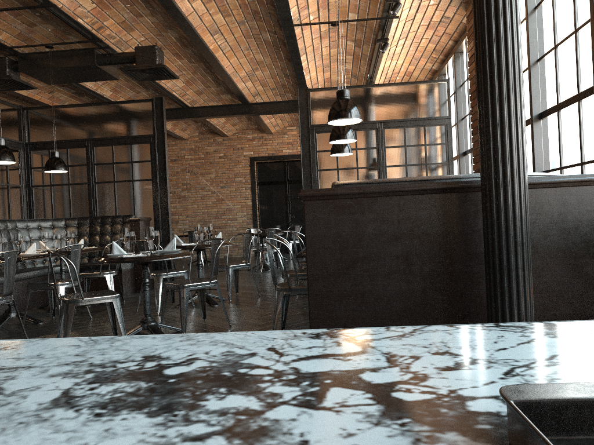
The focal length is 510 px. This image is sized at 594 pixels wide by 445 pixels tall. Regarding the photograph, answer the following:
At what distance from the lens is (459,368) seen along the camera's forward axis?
0.33 meters

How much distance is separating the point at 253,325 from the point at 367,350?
4689 millimetres

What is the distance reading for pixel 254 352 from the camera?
1.30 ft

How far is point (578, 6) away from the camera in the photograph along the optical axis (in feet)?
13.5

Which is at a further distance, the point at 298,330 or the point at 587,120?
the point at 587,120

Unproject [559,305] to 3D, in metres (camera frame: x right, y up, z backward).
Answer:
(1.32, -0.42, -2.58)

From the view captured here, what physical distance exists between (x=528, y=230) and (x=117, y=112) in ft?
24.5

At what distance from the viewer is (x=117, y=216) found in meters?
8.02

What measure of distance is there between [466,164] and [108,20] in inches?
212

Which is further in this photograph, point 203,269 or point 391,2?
point 203,269

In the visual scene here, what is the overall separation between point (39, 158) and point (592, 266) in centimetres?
833

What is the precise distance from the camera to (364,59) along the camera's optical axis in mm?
8441

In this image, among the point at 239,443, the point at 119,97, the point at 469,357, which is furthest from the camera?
the point at 119,97

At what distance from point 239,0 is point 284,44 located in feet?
4.34

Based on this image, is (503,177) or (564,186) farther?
(564,186)

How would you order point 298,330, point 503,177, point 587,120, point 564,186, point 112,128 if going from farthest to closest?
point 112,128, point 587,120, point 564,186, point 503,177, point 298,330

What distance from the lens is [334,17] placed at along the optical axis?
6916mm

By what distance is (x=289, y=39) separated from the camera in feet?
23.2

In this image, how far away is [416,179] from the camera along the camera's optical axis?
9.12ft

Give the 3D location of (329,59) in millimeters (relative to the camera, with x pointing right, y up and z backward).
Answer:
(546, 2759, -8722)

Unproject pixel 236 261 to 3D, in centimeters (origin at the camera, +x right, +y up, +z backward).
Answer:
(-158, -100, -1337)

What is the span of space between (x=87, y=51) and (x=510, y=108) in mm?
6234

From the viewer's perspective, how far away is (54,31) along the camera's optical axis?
693 cm
